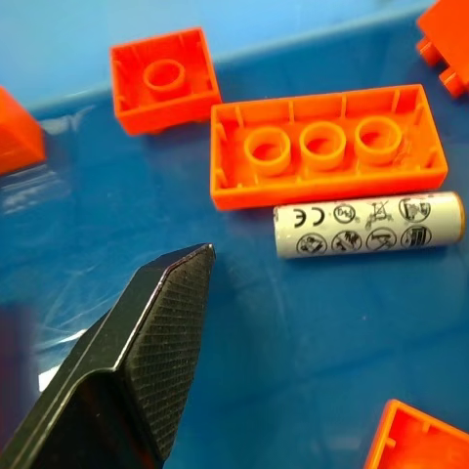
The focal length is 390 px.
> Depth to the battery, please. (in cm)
10 centimeters
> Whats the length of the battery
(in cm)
5 centimeters
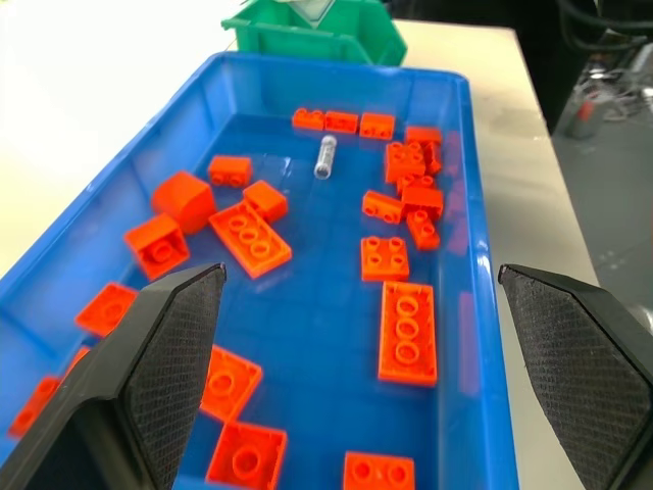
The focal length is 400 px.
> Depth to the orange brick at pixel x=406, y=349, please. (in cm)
21 centimeters
